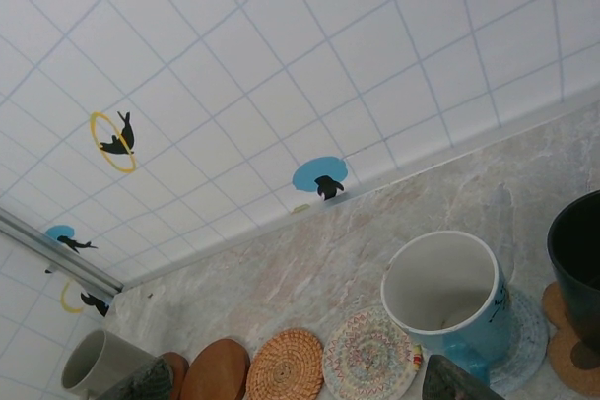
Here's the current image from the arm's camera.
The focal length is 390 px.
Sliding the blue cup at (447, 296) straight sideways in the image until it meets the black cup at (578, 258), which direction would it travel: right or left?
right
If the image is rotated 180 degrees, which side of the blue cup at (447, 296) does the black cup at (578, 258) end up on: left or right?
left
